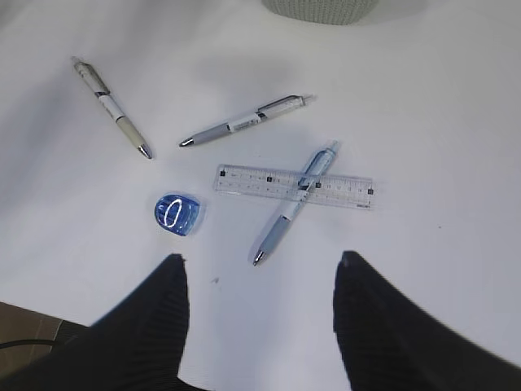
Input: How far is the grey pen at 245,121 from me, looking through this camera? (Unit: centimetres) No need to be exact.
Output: 41 centimetres
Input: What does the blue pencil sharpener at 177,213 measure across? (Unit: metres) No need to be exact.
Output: 0.04 metres
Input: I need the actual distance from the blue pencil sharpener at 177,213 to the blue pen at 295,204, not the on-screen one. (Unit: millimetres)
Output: 116 millimetres
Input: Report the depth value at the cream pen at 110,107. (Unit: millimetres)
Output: 428 millimetres
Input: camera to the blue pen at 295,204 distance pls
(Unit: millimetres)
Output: 393 millimetres
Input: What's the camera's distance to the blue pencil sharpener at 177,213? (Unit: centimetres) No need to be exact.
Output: 39 centimetres
